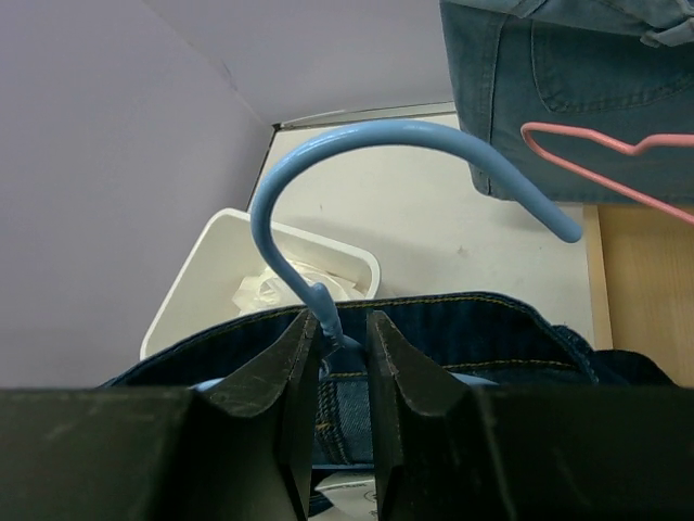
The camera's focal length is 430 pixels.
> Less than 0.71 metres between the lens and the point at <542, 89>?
Yes.
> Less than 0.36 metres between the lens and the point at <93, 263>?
No.
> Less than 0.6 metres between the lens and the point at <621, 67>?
Yes.
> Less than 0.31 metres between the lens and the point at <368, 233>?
No.
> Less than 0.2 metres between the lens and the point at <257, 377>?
Yes.
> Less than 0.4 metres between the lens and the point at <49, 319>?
No.
